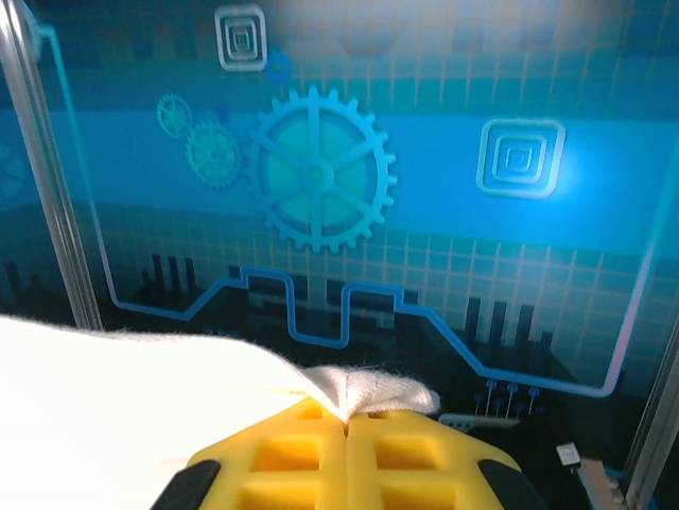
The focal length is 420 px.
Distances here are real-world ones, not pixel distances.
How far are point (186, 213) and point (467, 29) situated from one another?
1.983 ft

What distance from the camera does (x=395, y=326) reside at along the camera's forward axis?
0.786 meters

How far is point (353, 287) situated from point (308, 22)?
45.0cm

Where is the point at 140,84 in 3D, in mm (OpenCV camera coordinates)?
(-374, -326, 768)

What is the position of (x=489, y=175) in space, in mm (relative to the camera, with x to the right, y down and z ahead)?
(230, -129, 640)

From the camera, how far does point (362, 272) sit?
768mm

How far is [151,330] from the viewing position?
3.267ft

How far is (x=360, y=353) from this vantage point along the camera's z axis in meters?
0.832

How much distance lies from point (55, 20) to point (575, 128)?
36.40 inches

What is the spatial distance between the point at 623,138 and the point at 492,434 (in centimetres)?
49.9

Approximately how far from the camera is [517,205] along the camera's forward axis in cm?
64.3

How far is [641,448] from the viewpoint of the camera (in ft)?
2.287

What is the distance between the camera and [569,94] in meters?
0.568

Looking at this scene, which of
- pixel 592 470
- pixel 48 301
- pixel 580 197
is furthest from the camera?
pixel 48 301

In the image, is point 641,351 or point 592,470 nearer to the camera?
point 641,351

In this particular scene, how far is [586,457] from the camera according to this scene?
756 mm

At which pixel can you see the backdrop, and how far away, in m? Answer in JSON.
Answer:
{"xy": [314, 171], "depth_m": 0.728}

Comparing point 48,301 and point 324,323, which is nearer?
point 324,323
